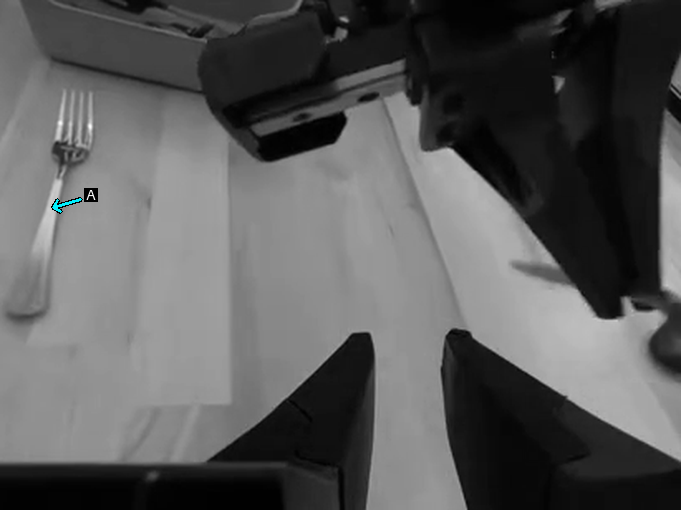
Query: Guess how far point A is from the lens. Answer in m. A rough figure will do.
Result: Looks like 0.30 meters.
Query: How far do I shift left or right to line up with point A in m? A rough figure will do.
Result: Roughly 0.19 meters to the left.
